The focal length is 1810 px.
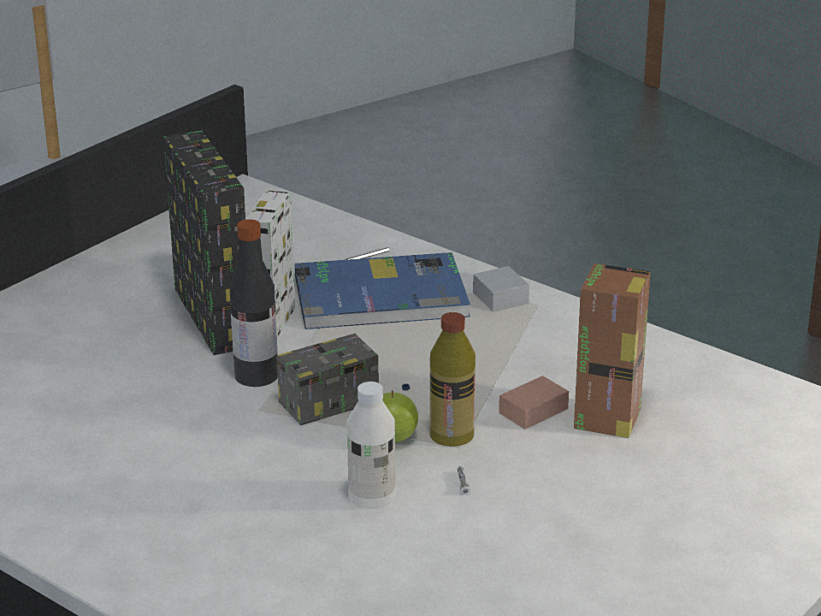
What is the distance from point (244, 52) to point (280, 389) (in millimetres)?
2970

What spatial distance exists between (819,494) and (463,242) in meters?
2.58

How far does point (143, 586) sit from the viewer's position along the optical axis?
2.07 metres

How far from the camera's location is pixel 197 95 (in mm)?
5190

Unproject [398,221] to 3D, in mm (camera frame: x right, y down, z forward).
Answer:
(-33, -233, 4852)

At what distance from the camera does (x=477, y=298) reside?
8.707 ft

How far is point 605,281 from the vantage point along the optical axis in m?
2.27

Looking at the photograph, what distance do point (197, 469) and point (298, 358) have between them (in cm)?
20.3

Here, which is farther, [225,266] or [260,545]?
[225,266]

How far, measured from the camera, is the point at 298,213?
2.90 m

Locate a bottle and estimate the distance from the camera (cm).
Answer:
[253, 311], 238.7 cm

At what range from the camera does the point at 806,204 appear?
4.93m

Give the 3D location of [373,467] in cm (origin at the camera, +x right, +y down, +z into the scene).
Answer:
(-4.5, 19.2, 216.9)

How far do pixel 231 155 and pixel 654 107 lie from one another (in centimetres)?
275.5

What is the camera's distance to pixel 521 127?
17.689 ft

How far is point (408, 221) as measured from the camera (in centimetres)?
485.2

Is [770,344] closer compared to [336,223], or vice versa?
[336,223]

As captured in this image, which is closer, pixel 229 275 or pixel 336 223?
pixel 229 275
